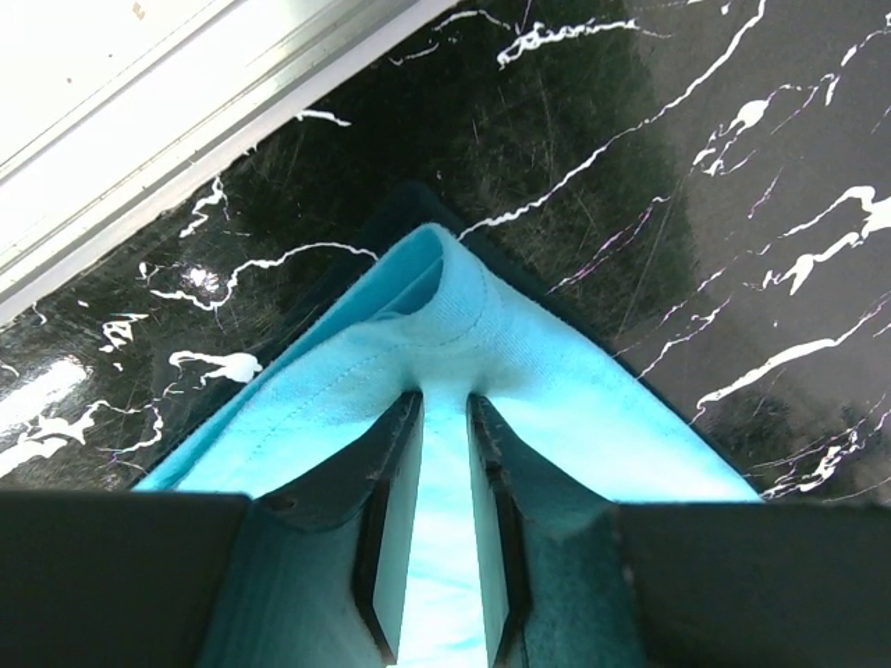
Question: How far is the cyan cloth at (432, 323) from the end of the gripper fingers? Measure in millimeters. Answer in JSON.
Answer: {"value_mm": 35}

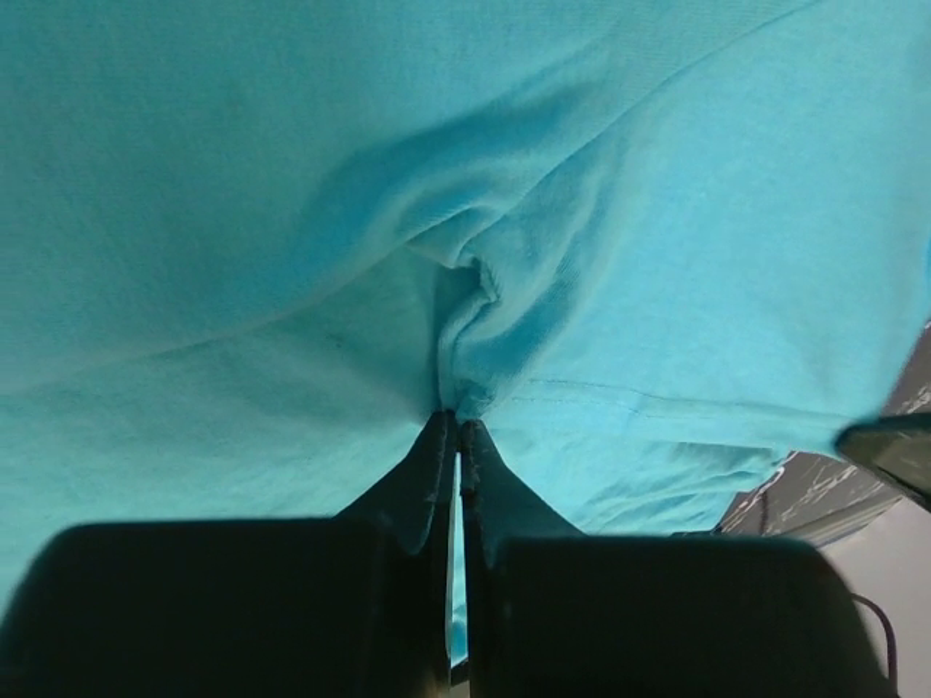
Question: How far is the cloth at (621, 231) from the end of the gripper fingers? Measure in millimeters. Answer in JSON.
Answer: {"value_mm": 63}

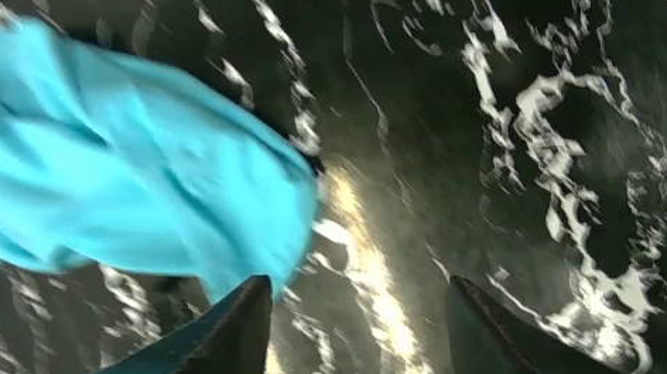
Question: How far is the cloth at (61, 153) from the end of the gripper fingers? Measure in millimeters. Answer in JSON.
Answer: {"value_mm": 266}

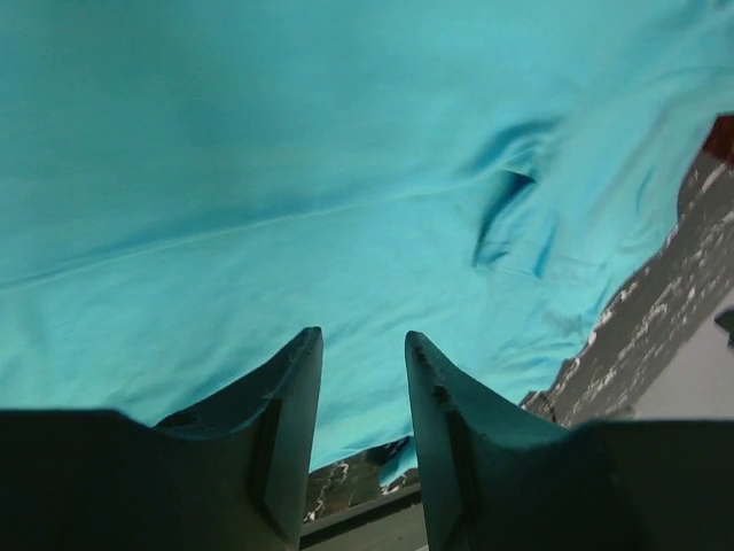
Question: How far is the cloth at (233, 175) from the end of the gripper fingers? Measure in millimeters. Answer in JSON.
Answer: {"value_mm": 73}

